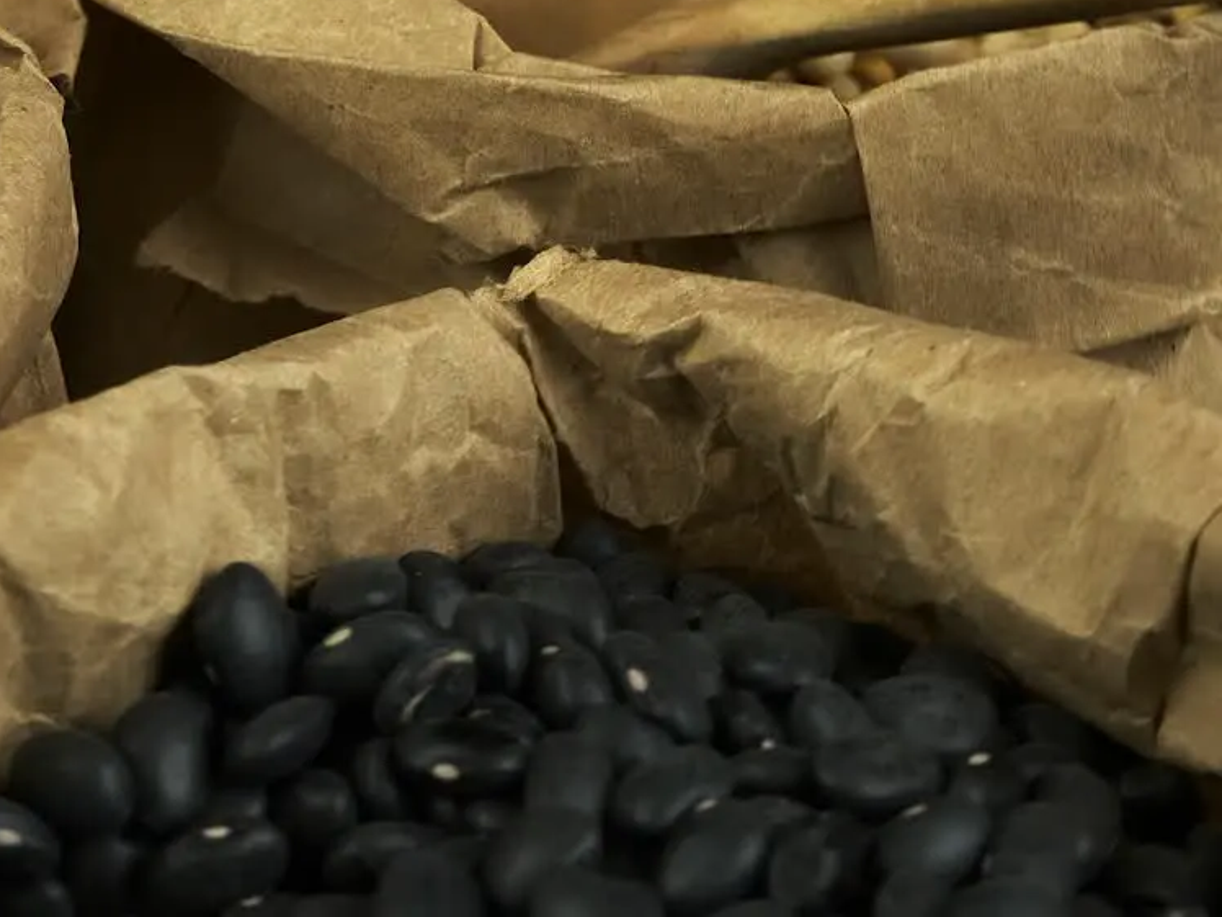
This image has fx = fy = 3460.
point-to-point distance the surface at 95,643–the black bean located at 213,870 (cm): 2.3
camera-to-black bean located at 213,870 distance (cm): 25.5
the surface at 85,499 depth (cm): 26.5
